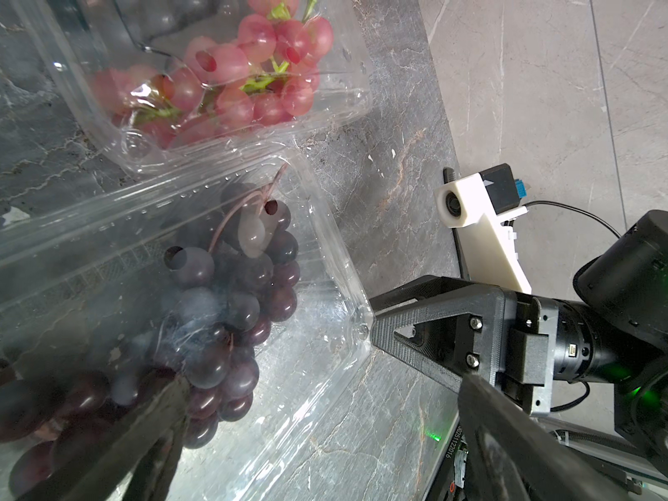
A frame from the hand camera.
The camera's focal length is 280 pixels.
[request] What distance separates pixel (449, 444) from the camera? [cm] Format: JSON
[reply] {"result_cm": 36.4}
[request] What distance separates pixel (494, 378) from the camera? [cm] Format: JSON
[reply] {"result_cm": 16.6}
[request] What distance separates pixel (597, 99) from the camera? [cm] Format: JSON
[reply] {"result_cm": 39.0}
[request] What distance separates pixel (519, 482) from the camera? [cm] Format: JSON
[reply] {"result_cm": 8.2}
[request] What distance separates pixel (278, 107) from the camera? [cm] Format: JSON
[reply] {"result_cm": 15.0}
